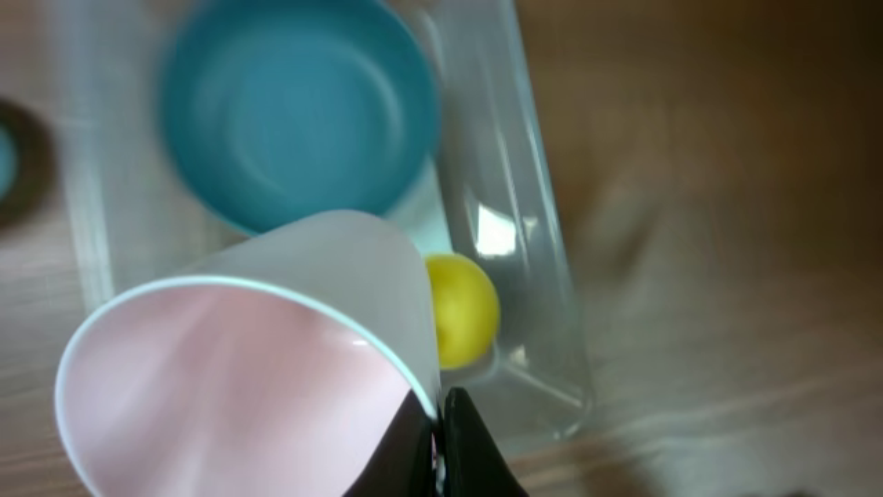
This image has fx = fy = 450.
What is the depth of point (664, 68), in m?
0.49
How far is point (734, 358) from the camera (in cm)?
46.8
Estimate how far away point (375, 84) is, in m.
0.39
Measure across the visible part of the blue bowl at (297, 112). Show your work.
Actual size ≈ 20.7 cm
Edge pixels: (159, 117), (438, 117)
Apparent size = 438 − 159 = 279 px
